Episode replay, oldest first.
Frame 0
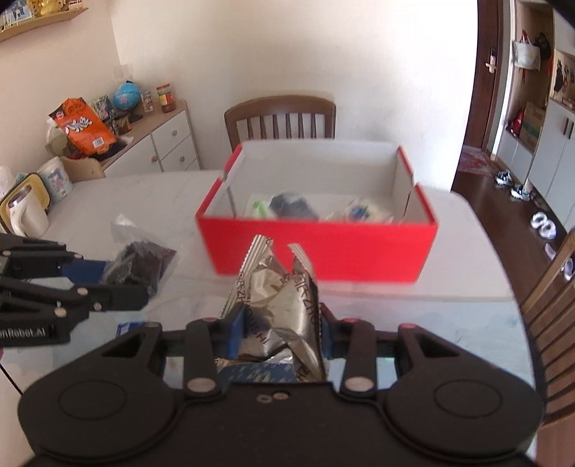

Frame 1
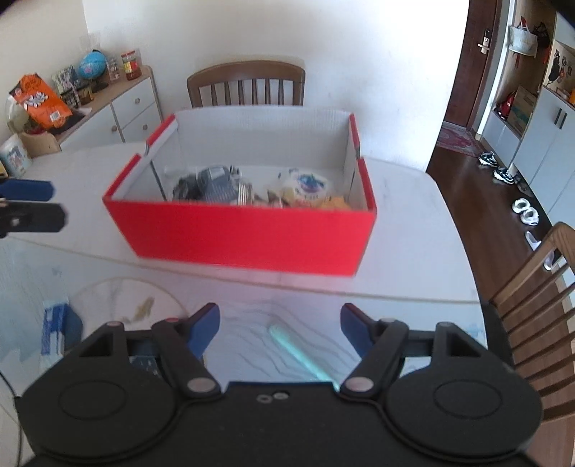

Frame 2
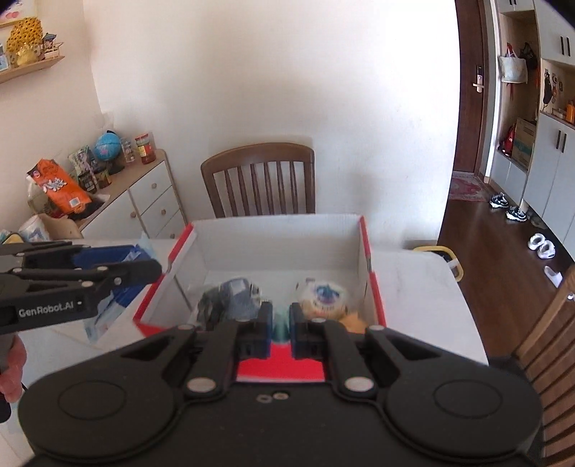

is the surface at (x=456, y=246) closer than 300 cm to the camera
Yes.

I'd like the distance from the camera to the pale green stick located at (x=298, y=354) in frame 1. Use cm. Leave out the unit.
24.7

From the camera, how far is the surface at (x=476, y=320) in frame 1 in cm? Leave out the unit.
26.0

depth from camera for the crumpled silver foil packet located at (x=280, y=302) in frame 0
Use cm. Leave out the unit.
12.6

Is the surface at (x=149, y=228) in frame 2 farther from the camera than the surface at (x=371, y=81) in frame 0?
Yes.

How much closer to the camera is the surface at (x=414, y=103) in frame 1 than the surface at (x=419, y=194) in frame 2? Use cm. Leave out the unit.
17.0

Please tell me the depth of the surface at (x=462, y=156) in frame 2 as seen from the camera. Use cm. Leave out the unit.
225.9

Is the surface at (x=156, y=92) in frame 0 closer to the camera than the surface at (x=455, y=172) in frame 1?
Yes.

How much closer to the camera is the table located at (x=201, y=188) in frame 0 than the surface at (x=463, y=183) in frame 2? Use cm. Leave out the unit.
163.5

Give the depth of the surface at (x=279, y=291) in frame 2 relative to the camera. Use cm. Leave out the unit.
43.4

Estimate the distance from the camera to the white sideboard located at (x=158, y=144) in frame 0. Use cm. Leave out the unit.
94.9

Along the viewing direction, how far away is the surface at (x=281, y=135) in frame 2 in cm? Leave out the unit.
102.0

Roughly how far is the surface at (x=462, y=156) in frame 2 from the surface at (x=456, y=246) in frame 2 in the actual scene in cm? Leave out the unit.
138.4

